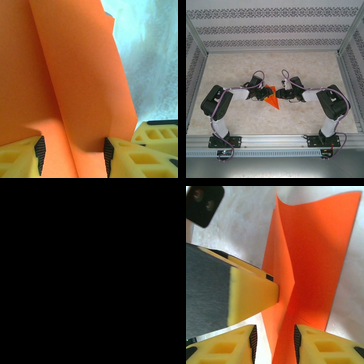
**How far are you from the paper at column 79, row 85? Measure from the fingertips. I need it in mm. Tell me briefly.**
Measured at the fingertips, my distance to the paper at column 79, row 85 is 41 millimetres.

